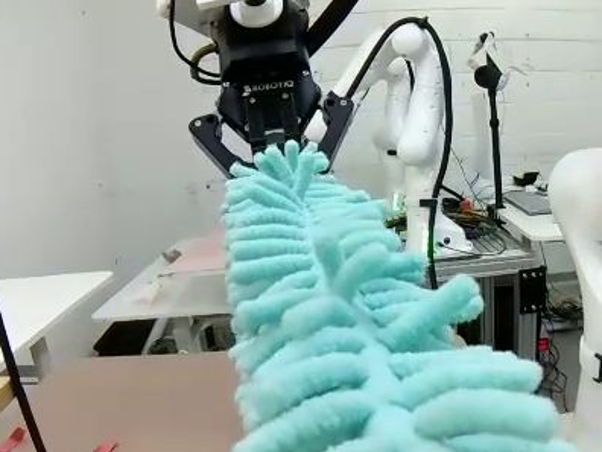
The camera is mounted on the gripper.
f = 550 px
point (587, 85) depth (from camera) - 313.2 cm
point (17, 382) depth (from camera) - 34.4 cm
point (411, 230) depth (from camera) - 171.4 cm
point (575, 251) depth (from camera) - 58.0 cm
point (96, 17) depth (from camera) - 307.8 cm
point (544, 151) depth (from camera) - 319.7 cm
